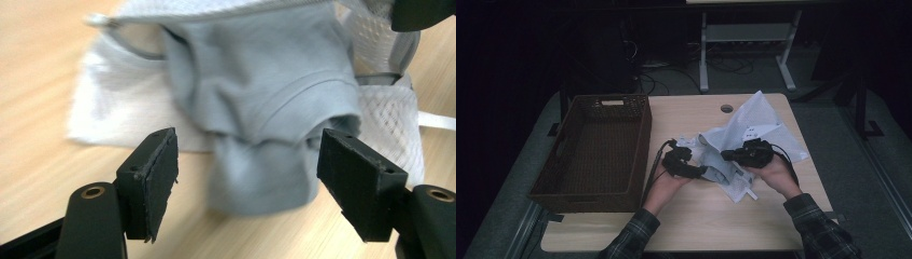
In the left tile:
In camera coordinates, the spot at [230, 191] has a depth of 14.4 centimeters.
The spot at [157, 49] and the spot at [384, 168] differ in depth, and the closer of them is the spot at [384, 168].
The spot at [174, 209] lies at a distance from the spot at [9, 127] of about 12.6 centimeters.
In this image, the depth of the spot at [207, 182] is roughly 15.7 centimeters.
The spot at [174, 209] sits 14.7 centimeters from the camera.
